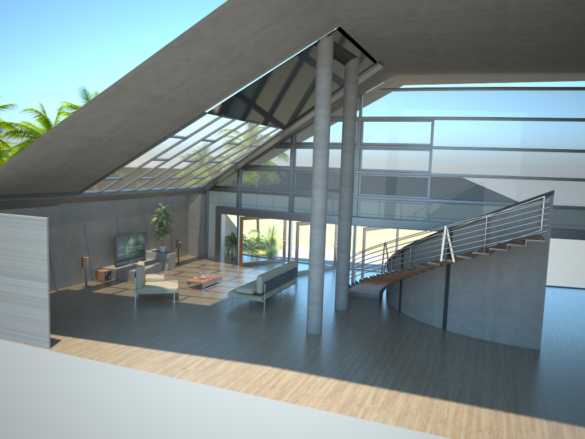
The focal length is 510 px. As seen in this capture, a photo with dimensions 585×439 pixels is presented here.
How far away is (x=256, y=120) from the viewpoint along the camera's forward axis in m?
15.1

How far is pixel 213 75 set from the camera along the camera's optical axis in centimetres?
1086

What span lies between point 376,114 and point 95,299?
35.4 feet

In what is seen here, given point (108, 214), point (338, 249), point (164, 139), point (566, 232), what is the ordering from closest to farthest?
1. point (164, 139)
2. point (338, 249)
3. point (566, 232)
4. point (108, 214)

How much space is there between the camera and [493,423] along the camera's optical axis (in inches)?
318

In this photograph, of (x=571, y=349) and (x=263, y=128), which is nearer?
(x=571, y=349)

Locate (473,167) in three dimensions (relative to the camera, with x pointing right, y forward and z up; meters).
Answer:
(5.96, 16.65, 1.70)

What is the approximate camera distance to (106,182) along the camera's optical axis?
47.7ft

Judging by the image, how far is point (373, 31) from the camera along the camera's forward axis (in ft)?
38.2

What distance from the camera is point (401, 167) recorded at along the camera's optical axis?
17312 millimetres

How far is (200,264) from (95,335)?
850cm

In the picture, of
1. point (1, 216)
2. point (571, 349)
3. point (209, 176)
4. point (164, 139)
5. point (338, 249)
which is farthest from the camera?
point (209, 176)

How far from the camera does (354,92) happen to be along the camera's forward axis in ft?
44.9

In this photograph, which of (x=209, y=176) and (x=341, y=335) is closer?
(x=341, y=335)

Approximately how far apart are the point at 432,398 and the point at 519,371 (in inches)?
98.0

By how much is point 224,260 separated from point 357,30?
38.7ft

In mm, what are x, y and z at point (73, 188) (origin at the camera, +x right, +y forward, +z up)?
(-6031, 13982, 843)

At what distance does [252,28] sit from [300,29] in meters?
1.36

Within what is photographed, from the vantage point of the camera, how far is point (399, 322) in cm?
1332

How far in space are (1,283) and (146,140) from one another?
4.67 m

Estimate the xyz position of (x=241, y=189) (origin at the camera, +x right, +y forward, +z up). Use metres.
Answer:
(-2.03, 20.07, 1.19)

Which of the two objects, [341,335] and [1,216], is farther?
[341,335]

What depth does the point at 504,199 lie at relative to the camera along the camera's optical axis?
16548mm
